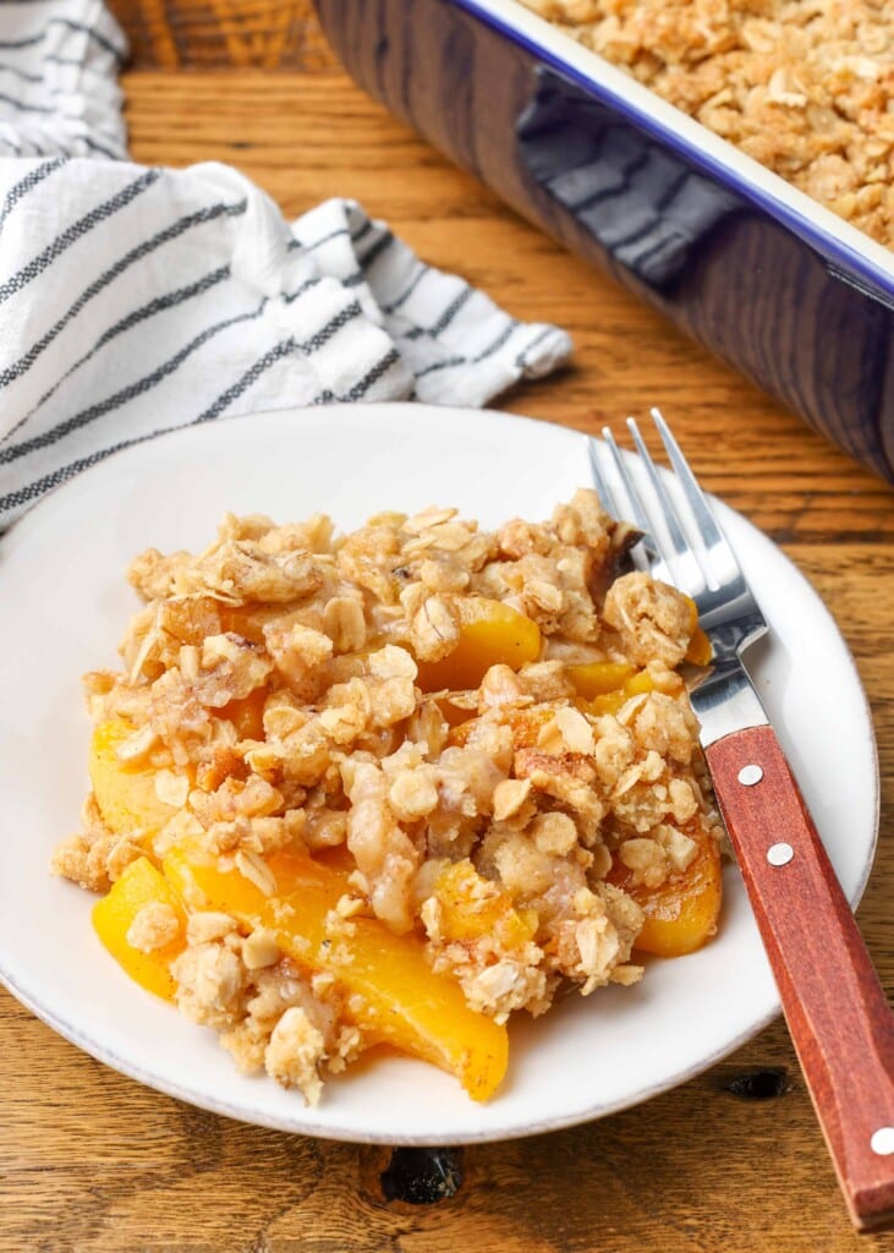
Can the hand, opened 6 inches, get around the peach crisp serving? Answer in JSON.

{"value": true}

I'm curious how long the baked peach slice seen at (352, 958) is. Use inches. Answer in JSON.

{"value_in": 2.7}

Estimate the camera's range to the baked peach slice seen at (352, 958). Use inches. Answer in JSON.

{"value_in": 15.2}

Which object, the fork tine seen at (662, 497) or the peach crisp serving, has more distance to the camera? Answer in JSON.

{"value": "fork tine"}

